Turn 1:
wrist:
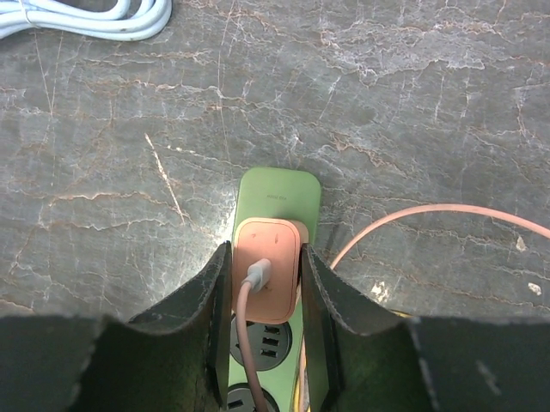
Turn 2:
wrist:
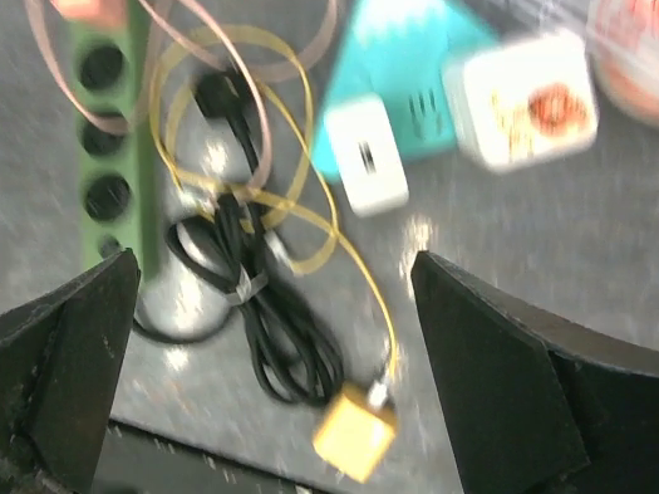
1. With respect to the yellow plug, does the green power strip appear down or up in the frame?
up
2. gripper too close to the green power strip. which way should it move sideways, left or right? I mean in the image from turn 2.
right
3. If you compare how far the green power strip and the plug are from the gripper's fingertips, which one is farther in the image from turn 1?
the green power strip
